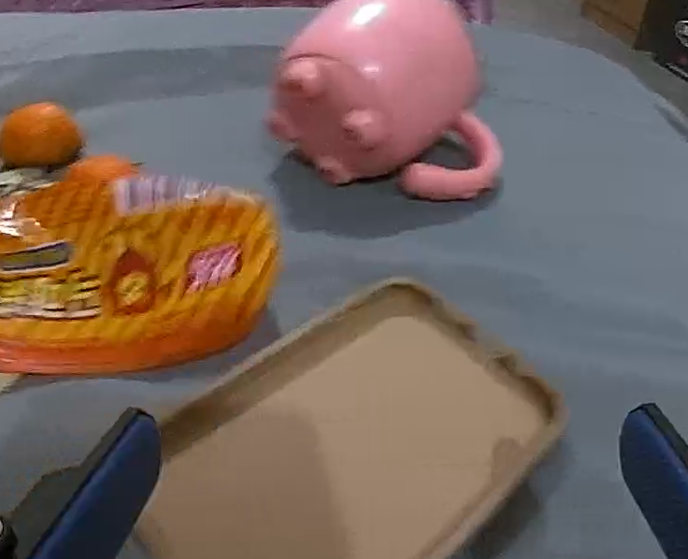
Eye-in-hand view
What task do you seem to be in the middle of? I seem to be reaching towards a shallow brown tray with my open gripper, perhaps to pick it up or place something in it.
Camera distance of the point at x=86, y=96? 28.2 cm.
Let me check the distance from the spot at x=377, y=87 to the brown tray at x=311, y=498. 14.7 cm.
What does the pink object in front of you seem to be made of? It seems to be made of a smooth, glossy material such as plastic or ceramic.
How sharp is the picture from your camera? It is somewhat blurry, so the printing on the packaging is hard to read.
